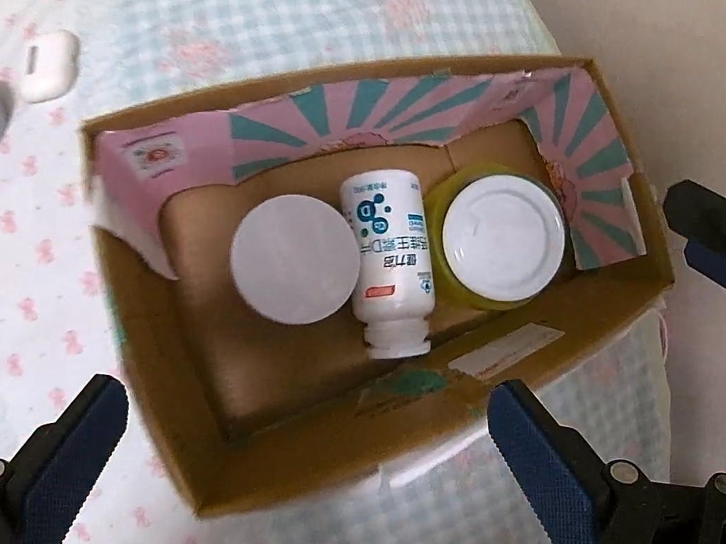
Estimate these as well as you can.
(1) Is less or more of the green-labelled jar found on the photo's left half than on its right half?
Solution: less
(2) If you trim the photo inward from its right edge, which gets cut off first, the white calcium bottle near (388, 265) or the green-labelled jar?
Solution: the green-labelled jar
